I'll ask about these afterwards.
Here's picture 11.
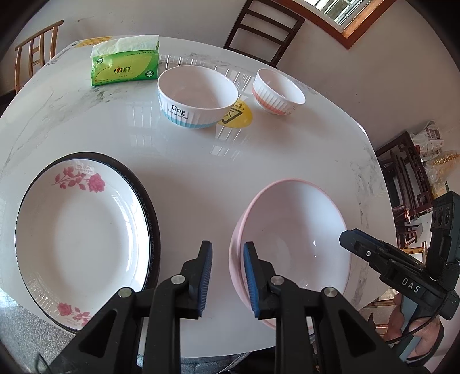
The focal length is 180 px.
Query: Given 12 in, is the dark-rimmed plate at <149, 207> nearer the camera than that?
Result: yes
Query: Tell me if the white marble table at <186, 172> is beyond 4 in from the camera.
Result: yes
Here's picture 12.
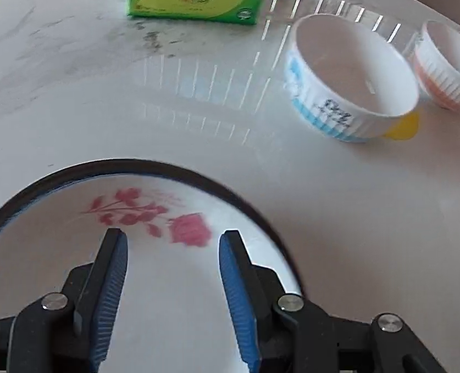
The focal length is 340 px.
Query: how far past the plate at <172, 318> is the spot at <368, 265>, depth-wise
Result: about 2.1 in
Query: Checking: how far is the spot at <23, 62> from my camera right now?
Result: about 9.8 in
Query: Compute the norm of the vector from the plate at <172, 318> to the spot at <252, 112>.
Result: about 6.7 in
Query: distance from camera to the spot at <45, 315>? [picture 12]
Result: about 2.7 in
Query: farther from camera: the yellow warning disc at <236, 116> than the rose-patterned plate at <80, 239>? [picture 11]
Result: yes
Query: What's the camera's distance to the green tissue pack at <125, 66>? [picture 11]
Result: about 7.9 in
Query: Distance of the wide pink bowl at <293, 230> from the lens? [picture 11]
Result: about 7.2 in
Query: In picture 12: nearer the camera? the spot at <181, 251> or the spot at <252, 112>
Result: the spot at <181, 251>
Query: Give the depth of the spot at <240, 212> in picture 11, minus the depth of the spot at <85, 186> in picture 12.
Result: 2.2 in
